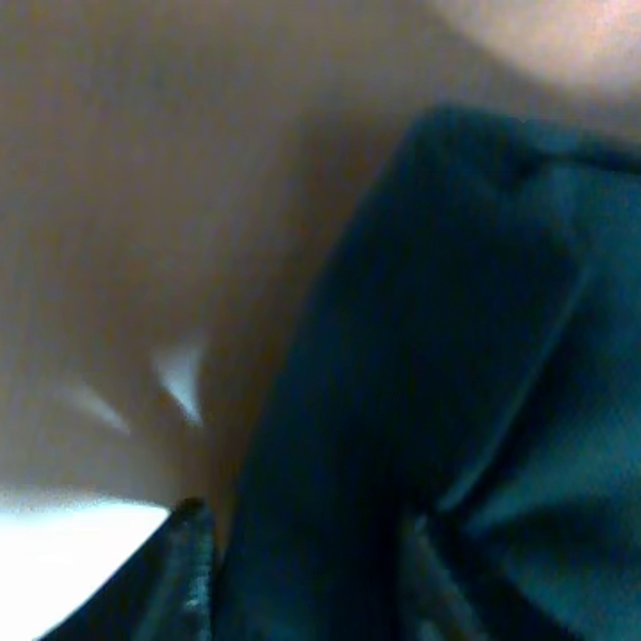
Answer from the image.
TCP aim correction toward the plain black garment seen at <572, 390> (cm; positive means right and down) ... (5, -2)
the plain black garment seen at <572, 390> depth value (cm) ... 10
